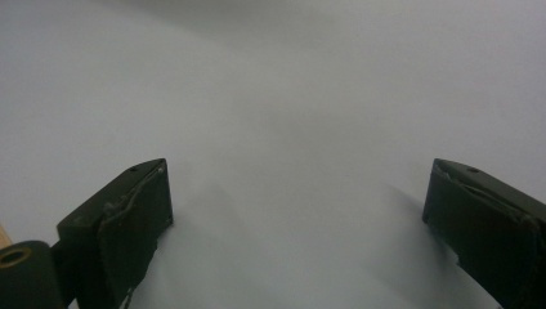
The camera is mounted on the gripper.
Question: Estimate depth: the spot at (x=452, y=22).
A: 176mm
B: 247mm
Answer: A

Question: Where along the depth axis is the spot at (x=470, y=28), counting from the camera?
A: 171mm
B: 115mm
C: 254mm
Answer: A

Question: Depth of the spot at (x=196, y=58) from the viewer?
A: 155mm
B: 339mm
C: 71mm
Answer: A

